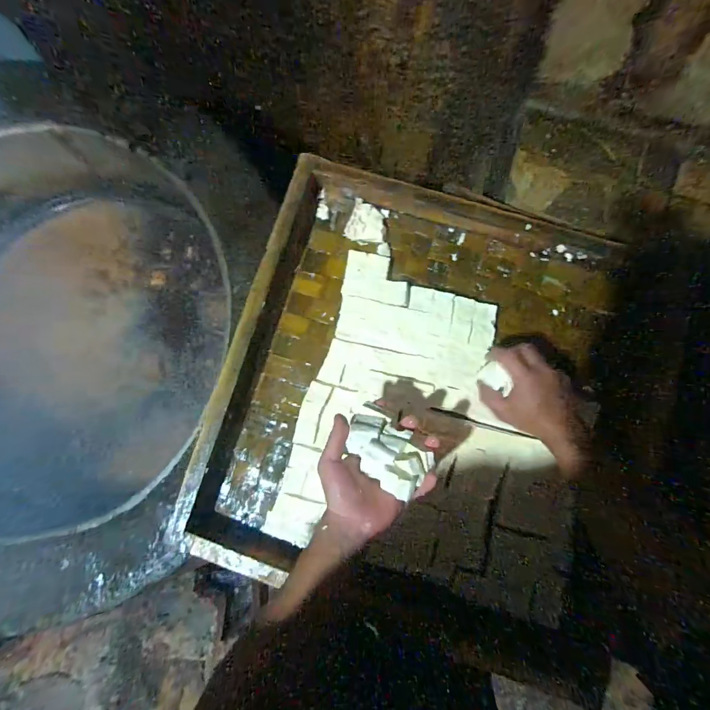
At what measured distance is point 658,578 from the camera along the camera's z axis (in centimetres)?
53.1

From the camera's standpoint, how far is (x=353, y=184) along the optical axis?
1.972 feet

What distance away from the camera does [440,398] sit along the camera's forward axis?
53.2cm

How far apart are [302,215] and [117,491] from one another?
73.8cm

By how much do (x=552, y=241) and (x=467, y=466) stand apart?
0.37 meters

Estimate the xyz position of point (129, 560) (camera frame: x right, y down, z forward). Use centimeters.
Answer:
(-39.7, 36.5, 65.7)

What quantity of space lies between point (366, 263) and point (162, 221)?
65.8 centimetres

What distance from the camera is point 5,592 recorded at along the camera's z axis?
677 millimetres

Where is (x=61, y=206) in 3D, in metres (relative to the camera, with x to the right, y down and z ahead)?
(-0.705, -0.357, 0.935)

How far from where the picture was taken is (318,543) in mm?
392

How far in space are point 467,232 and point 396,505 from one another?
0.43m

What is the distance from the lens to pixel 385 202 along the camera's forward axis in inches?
23.80

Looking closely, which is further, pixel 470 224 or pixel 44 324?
pixel 44 324

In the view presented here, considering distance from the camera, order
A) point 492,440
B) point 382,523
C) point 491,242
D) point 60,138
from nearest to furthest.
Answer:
point 382,523, point 492,440, point 491,242, point 60,138

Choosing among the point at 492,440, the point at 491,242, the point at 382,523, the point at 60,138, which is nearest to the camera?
the point at 382,523

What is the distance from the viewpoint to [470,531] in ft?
1.72

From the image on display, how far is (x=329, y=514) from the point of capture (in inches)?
15.64

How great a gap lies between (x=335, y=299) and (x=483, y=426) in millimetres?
301

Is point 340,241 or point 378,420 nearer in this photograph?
point 378,420

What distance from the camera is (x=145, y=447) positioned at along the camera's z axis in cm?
88.9

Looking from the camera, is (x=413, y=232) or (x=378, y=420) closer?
(x=378, y=420)

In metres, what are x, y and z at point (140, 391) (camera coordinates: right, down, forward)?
(-0.517, 0.091, 0.915)

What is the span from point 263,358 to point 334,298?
147 mm
